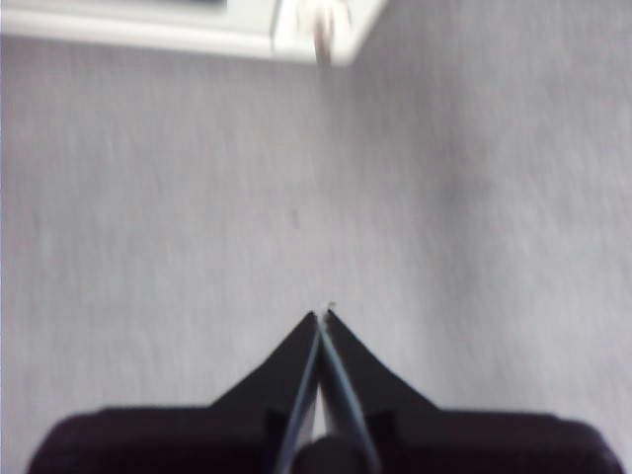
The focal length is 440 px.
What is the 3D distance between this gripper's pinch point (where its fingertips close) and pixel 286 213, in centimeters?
24.5

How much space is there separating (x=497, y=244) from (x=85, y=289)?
13.78 inches

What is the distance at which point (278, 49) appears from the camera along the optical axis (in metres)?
0.352

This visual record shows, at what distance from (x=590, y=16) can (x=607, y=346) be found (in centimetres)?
33.5

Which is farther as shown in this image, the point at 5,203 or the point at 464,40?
the point at 464,40

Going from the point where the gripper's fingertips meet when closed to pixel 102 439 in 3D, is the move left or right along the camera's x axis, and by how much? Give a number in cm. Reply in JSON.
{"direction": "left", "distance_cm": 2.6}

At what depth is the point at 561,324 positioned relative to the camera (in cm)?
42.4

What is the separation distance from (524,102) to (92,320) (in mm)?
426

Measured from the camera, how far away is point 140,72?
0.353 metres

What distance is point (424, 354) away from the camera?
390 millimetres

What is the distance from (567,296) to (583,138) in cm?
15.8

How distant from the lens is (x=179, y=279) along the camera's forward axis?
349 mm

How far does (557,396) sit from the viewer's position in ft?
1.367

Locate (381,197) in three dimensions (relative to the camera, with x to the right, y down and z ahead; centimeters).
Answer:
(5.1, -3.4, 39.3)

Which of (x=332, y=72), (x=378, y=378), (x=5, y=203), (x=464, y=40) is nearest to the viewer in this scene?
(x=378, y=378)

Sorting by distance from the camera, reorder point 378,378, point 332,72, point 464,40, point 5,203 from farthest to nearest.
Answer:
point 464,40 > point 332,72 > point 5,203 > point 378,378

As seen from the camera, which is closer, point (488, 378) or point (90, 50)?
point (90, 50)

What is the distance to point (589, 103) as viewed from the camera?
0.451m

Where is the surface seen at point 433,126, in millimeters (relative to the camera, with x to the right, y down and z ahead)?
(100, -100, 409)

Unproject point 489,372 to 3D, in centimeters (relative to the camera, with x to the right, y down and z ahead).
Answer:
(14.9, 12.4, 40.3)

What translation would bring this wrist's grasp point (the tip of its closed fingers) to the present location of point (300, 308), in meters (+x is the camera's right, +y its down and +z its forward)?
(-0.019, 0.035, 0.235)

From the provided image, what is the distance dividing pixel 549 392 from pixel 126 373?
14.48 inches

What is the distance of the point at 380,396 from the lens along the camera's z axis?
8.4 cm

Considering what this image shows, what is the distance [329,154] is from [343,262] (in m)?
0.094

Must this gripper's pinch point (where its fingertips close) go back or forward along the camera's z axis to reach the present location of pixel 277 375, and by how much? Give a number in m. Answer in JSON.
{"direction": "back", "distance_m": 0.043}

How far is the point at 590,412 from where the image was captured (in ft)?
1.390

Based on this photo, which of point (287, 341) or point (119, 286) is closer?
point (287, 341)
